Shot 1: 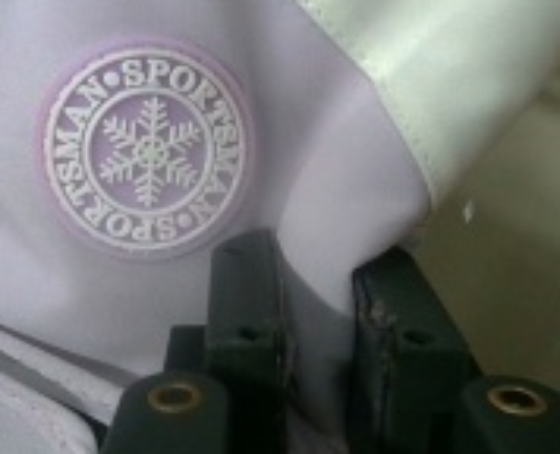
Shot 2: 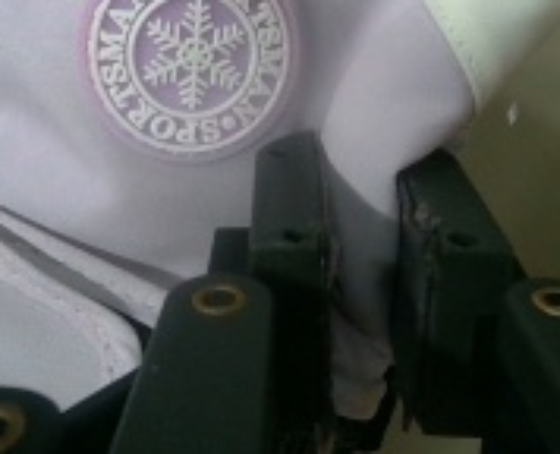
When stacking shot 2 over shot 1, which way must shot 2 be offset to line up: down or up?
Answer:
Down.
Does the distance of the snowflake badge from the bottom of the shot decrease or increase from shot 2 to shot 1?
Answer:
Decrease.
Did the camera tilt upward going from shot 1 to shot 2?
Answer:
No.
